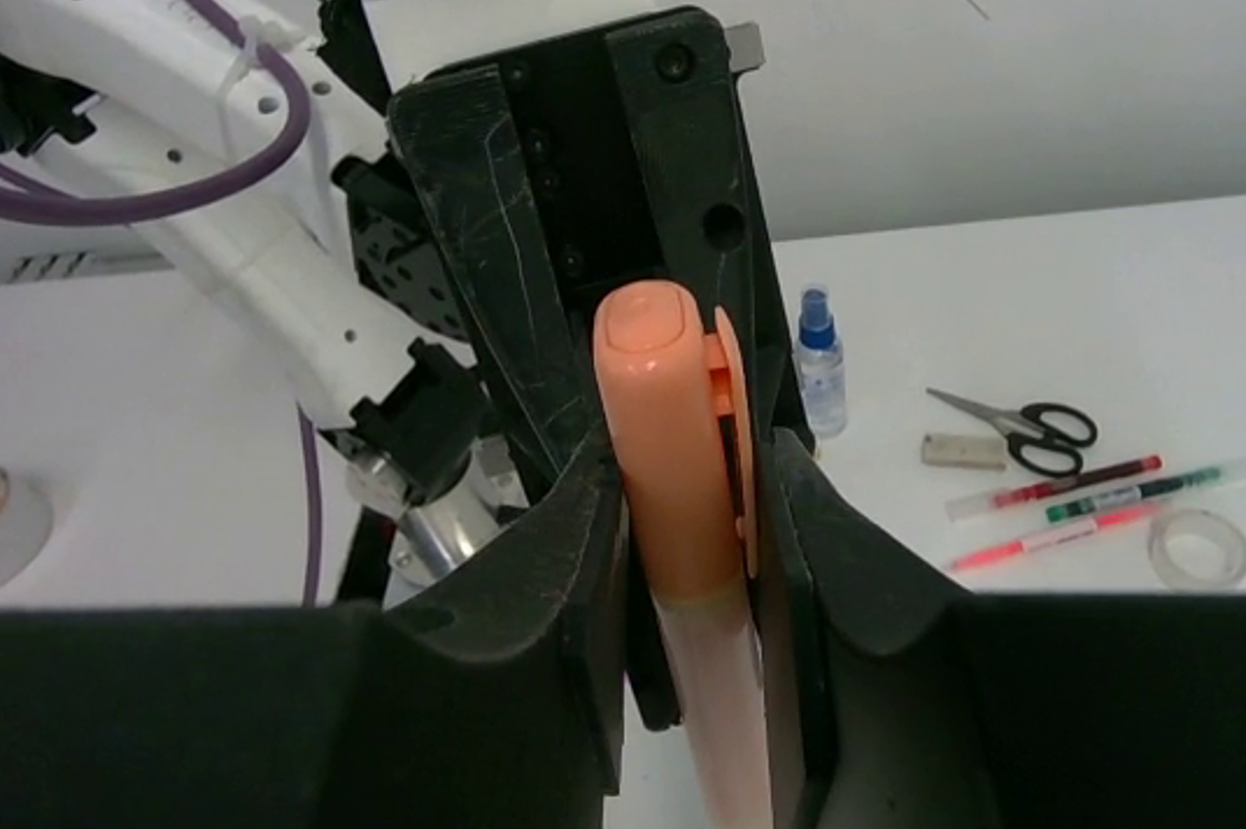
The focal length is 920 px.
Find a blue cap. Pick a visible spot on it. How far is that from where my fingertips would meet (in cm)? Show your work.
Where the fingertips would meet: pixel (695, 451), depth ≈ 14.9 cm
Blue cap: pixel (818, 324), depth ≈ 56.5 cm
Forward = object depth − fingertip depth = 56.5 − 14.9 = 41.6 cm
Right of the fingertips ≈ 7.0 cm
Down from the fingertips ≈ -1.2 cm
Distance = √(forward² + right² + down²) = √(41.6² + 7.0² + (-1.2)²) = 42.2 cm
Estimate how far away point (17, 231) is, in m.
0.914
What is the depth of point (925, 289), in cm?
72.1
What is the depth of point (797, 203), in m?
0.874
